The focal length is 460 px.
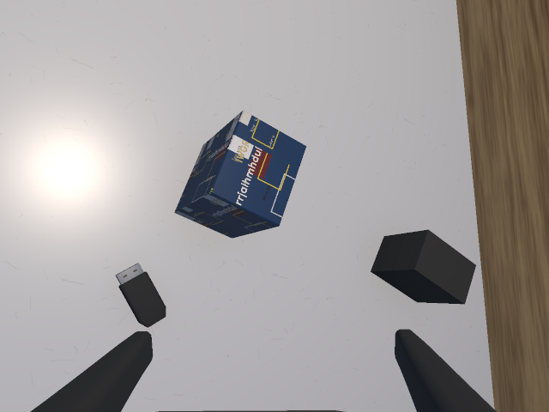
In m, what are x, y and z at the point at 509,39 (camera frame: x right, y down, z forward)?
(0.338, -0.240, 0.651)

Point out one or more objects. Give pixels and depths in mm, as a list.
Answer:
- block [424,268]: 397 mm
- box [242,178]: 303 mm
- plug [141,295]: 340 mm

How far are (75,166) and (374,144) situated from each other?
0.282m

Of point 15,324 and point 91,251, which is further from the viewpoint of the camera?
point 91,251

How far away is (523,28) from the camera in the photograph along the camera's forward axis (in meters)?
0.631

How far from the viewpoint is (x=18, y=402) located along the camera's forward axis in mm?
306

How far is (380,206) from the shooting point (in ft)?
1.524

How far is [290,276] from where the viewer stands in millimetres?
407

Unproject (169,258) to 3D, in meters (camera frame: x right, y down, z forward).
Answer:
(-0.082, 0.041, 0.363)

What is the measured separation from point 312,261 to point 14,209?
9.38 inches

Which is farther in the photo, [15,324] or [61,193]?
[61,193]

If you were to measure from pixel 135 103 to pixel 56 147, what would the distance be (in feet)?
0.224

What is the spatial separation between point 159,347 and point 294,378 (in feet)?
0.392

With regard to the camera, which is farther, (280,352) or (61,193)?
(280,352)

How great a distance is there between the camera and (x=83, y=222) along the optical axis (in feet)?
1.116

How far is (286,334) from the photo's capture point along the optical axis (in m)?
0.397

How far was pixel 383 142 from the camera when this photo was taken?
47.9cm

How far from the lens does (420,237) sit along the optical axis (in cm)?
40.9
